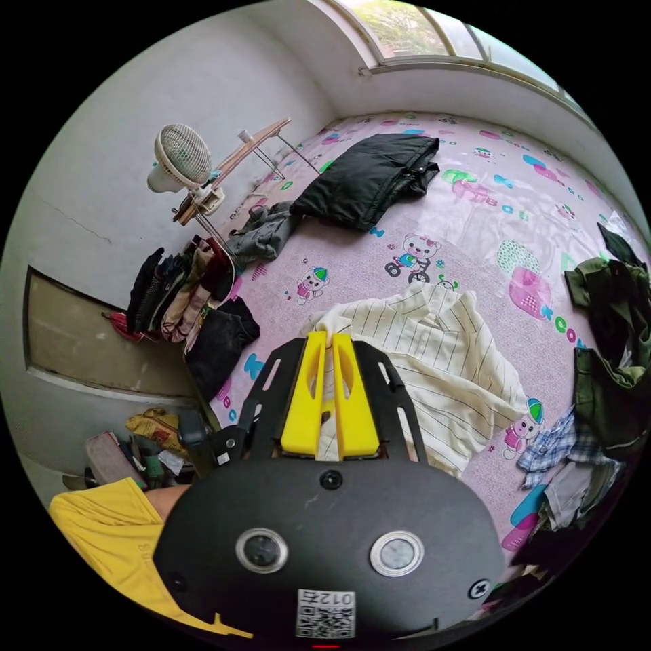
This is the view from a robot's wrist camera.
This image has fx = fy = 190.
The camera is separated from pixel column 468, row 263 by 358 mm.
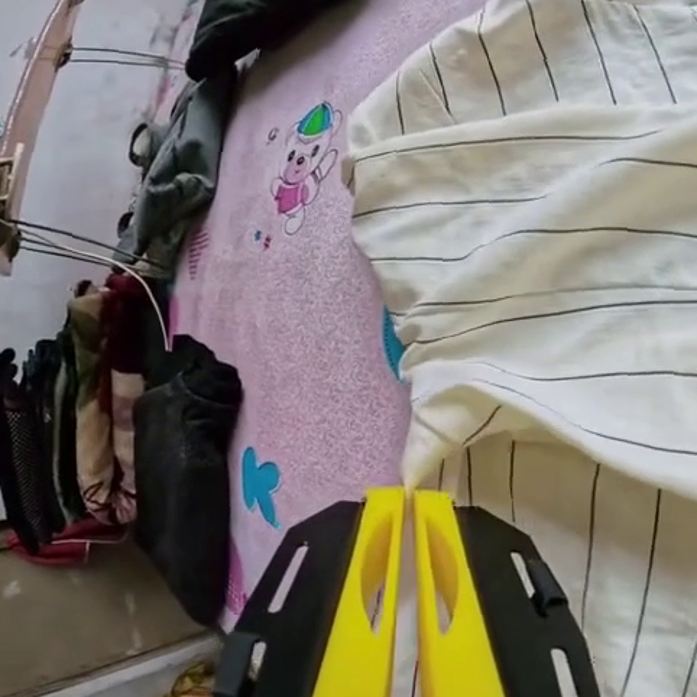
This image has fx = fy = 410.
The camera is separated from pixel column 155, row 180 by 540 mm.
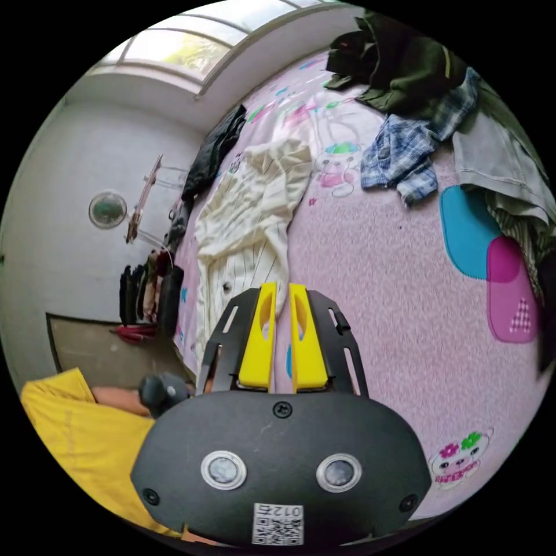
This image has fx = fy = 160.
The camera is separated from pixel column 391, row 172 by 149 mm.
